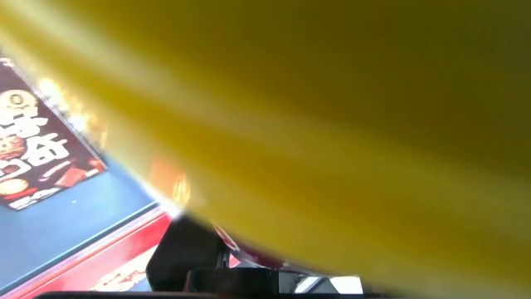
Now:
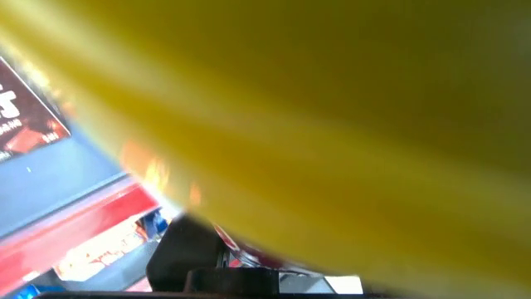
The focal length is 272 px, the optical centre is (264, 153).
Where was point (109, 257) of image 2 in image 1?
[138, 275]
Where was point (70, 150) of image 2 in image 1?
[107, 183]
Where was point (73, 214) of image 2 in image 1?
[110, 241]
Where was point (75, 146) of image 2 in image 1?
[112, 179]
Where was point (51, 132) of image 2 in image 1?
[92, 168]
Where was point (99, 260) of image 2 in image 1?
[130, 279]
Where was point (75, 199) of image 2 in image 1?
[112, 228]
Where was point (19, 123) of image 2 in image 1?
[68, 162]
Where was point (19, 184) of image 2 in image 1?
[66, 215]
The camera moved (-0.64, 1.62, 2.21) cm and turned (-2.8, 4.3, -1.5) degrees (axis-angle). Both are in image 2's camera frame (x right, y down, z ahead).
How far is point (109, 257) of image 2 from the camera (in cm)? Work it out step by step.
Same point in image 1: (138, 275)
Lens distortion: small
Corrected for the turn = (138, 275) rotated by (2.8, -4.3, 1.5) degrees = (112, 260)
Disparity in x = 112 - 109 = 3 px, too small to triangulate
Estimated depth ≈ 48.7 cm
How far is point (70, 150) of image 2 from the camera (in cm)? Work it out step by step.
Same point in image 1: (107, 183)
Lens distortion: small
Corrected for the turn = (107, 183) rotated by (2.8, -4.3, 1.5) degrees = (79, 166)
Disparity in y = 166 - 150 = 16 px
Pixels from centre = 166 - 153 = 13 px
Depth = (focal length * move down - pixels from centre * move ahead) / disparity = (272 * 1.62 - 13 * 2.21) / 16 = (440.64 - 28.73) / 16 = 411.91 / 16 = 25.7 cm
